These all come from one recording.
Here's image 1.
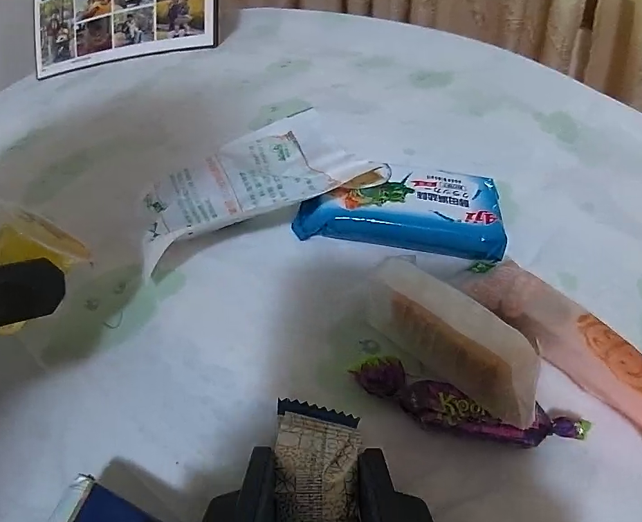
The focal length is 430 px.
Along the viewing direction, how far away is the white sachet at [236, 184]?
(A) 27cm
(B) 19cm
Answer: B
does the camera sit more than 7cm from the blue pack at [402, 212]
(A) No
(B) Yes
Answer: B
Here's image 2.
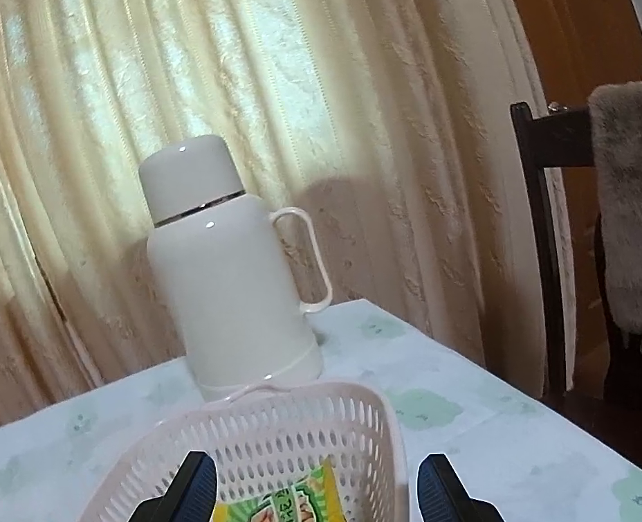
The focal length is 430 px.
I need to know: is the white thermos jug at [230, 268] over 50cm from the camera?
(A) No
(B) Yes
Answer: A
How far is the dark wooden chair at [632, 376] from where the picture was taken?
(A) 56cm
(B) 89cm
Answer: A
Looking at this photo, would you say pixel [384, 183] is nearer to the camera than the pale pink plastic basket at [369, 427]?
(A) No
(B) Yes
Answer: A
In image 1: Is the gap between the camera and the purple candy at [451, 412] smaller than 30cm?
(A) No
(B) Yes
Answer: B
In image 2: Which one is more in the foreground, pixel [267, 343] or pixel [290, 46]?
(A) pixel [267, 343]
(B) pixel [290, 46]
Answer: A
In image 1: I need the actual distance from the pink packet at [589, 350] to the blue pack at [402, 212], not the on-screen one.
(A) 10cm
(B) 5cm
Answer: A
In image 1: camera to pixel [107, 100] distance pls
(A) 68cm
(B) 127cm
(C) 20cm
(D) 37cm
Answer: D
